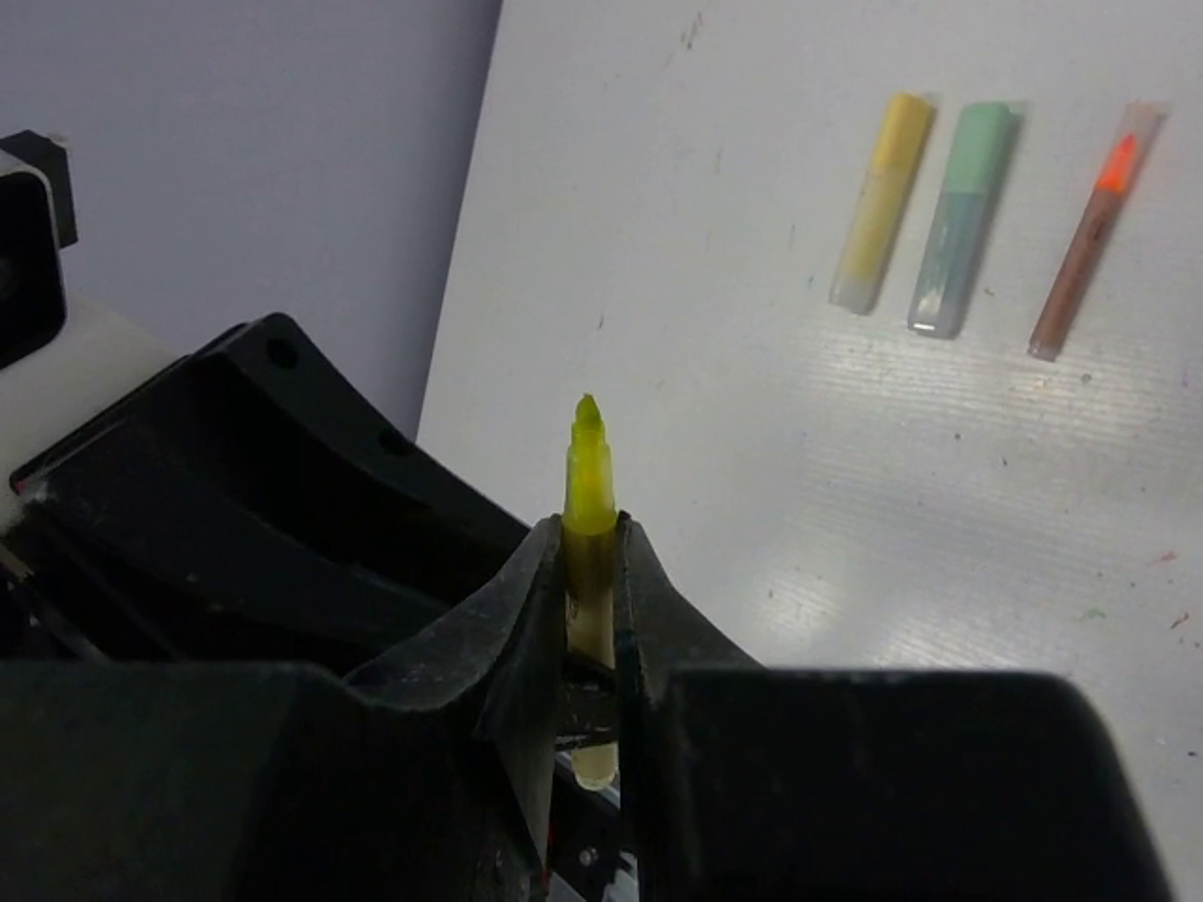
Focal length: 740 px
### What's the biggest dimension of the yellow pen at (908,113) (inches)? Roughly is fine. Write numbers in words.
Five inches.

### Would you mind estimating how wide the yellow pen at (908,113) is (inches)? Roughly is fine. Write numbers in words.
One inch.

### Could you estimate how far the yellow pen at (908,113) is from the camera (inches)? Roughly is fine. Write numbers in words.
Sixteen inches.

